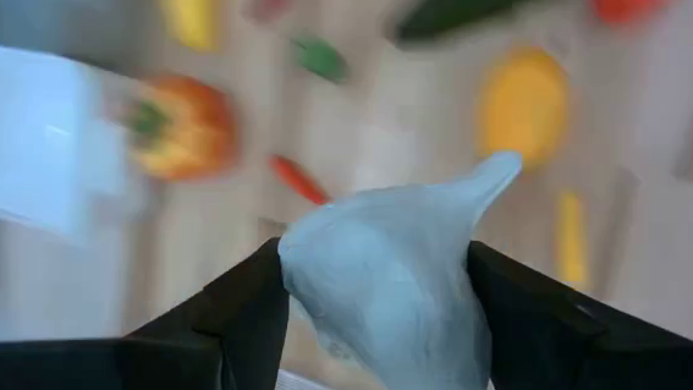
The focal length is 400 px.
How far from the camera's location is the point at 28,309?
0.424 metres

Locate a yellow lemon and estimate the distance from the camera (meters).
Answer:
(521, 106), 0.230 meters

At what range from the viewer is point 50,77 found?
279 mm

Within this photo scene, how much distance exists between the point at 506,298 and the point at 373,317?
0.028 meters

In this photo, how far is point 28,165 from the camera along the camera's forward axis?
1.042 ft

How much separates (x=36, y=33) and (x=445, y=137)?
39.8 cm

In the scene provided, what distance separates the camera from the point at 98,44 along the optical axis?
31.1 cm

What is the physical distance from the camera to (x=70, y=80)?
0.274 metres

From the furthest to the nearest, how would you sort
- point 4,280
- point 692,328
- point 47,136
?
point 4,280, point 47,136, point 692,328

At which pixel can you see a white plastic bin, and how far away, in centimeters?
(18,152), 31.8 centimeters

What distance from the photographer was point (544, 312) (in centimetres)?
6.9

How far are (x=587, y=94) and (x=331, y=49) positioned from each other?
17.7 cm

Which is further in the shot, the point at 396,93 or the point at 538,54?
the point at 396,93

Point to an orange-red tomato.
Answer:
[183, 124]

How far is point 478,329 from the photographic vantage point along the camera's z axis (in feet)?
0.280

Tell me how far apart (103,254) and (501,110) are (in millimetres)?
384

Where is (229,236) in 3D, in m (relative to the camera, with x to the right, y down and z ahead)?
(-0.104, 0.037, 0.350)

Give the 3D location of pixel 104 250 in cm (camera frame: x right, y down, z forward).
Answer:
(-24.1, 5.5, 38.7)

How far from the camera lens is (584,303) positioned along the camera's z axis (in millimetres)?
70

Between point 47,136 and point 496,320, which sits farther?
point 47,136
